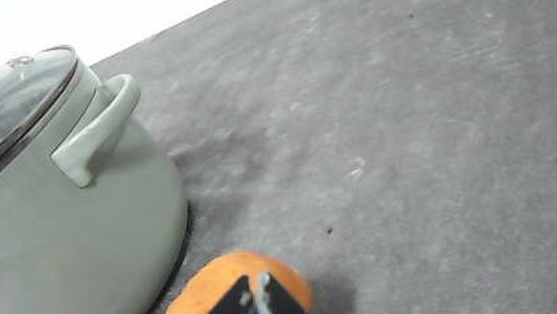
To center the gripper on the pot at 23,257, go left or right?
left

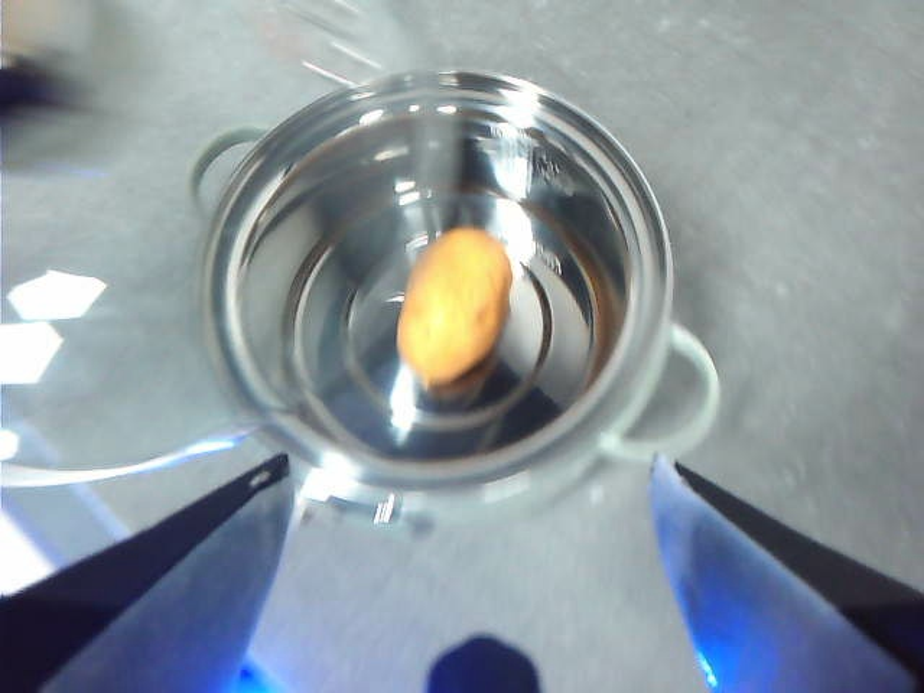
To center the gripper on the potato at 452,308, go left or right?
left

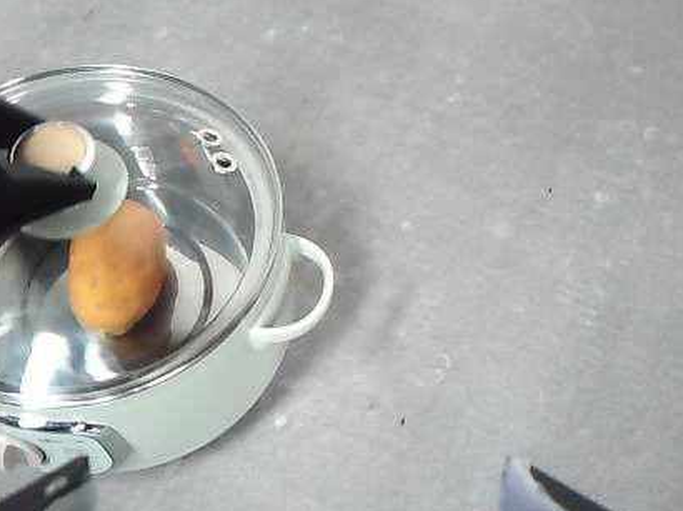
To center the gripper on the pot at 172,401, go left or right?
left

